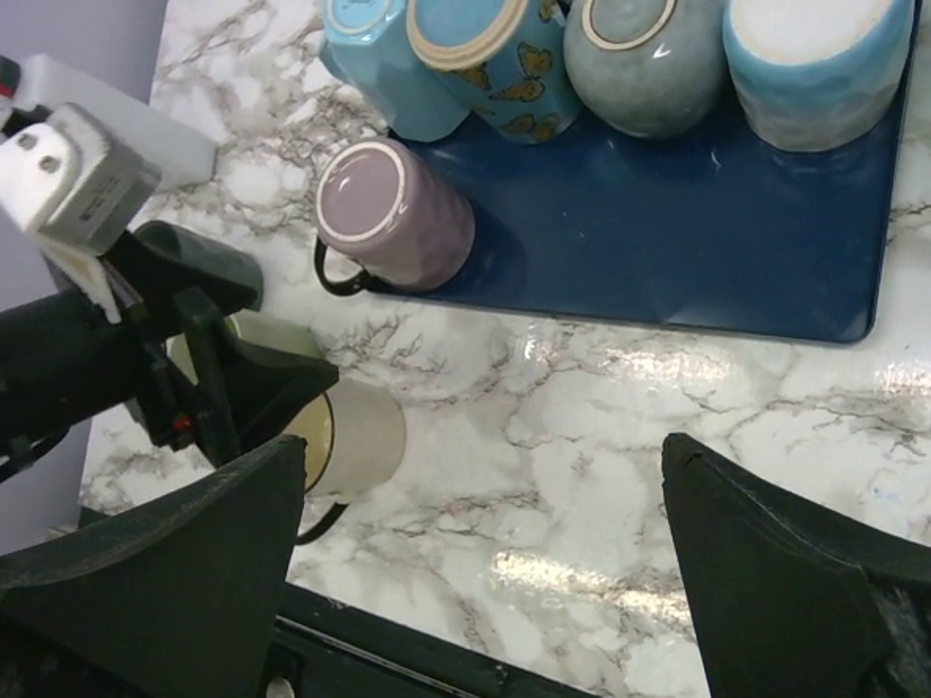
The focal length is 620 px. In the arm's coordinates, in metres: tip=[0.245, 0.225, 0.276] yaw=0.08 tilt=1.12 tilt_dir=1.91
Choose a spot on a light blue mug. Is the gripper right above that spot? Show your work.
Light blue mug: pixel (367, 54)
Where the gripper would land: (696, 468)
Gap right in the picture ≈ -0.163 m
Gap up in the picture ≈ 0.261 m
Picture right, in the arm's axes = (cos(yaw), sin(yaw)) = (cos(0.08), sin(0.08)) = (0.997, 0.080)
Picture up, in the arm's axes = (-sin(yaw), cos(yaw)) = (-0.080, 0.997)
Move = gap right × picture right + gap up × picture up = -0.163 × (0.997, 0.080) + 0.261 × (-0.080, 0.997) = (-0.183, 0.247) m
Goal = tip + move = (0.245, 0.225) + (-0.183, 0.247) = (0.062, 0.472) m
Length of the move = √((-0.183)² + 0.247²) = 0.307 m
Lined up (within 0.02 m)? 0.307 ≥ 0.02, so no
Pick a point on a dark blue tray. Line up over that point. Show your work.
Dark blue tray: pixel (708, 230)
Where the gripper would land: (696, 468)
Gap right in the picture ≈ 0.018 m
Gap up in the picture ≈ 0.148 m
Picture right, in the arm's axes = (cos(yaw), sin(yaw)) = (cos(0.08), sin(0.08)) = (0.997, 0.080)
Picture up, in the arm's axes = (-sin(yaw), cos(yaw)) = (-0.080, 0.997)
Move = gap right × picture right + gap up × picture up = 0.018 × (0.997, 0.080) + 0.148 × (-0.080, 0.997) = (0.006, 0.149) m
Goal = tip + move = (0.245, 0.225) + (0.006, 0.149) = (0.251, 0.374) m
Length of the move = √(0.006² + 0.149²) = 0.149 m
Lined up already (within 0.02 m)? 0.149 ≥ 0.02, so no
